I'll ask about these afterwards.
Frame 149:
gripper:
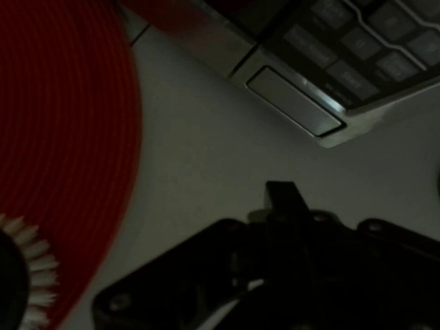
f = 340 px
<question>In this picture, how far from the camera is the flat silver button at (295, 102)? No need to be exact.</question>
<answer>21 cm</answer>
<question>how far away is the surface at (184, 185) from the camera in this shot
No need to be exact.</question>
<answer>22 cm</answer>
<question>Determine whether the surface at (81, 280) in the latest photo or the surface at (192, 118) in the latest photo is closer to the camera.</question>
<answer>the surface at (81, 280) in the latest photo</answer>
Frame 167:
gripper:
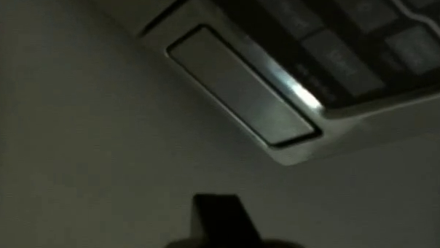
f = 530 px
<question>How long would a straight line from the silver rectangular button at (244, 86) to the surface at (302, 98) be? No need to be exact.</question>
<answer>2 cm</answer>
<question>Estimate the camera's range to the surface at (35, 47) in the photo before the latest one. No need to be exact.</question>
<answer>20 cm</answer>
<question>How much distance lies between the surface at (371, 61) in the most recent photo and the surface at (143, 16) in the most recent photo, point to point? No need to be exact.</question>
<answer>8 cm</answer>
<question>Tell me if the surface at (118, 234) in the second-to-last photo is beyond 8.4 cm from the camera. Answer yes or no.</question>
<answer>yes</answer>
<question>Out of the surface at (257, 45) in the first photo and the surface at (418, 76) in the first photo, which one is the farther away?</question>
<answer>the surface at (257, 45) in the first photo</answer>
